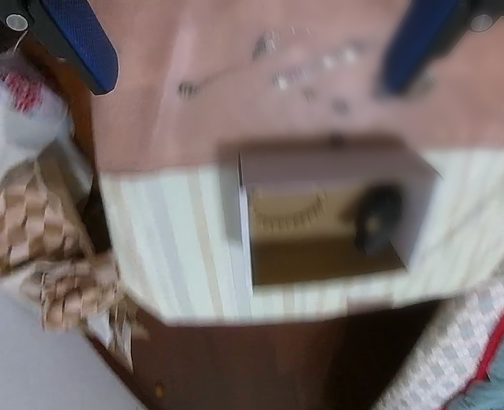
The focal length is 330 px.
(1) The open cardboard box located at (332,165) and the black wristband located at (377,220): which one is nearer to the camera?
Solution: The open cardboard box
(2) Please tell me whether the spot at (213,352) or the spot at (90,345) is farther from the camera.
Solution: The spot at (213,352)
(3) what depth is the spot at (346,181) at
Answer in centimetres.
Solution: Approx. 25.5 centimetres
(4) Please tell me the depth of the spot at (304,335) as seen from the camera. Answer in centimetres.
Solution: Approx. 126.2 centimetres
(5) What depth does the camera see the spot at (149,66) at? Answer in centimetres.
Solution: Approx. 25.6 centimetres
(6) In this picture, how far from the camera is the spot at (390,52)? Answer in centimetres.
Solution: Approx. 9.2 centimetres
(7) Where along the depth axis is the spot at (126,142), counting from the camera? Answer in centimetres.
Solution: Approx. 29.5 centimetres
